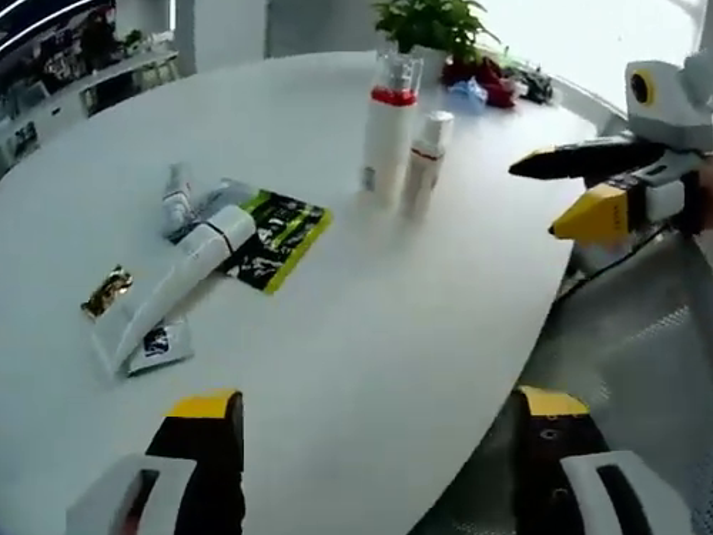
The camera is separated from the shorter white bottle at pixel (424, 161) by 269 millimetres.
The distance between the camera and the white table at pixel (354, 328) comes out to 231 millimetres.
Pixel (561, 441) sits 63 millimetres from the camera.
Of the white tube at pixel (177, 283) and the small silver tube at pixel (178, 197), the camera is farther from the small silver tube.
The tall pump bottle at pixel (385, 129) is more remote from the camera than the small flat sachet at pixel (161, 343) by 75 millimetres.
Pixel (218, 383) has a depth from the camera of 189 millimetres.
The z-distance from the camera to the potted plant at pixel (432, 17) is 647 millimetres.
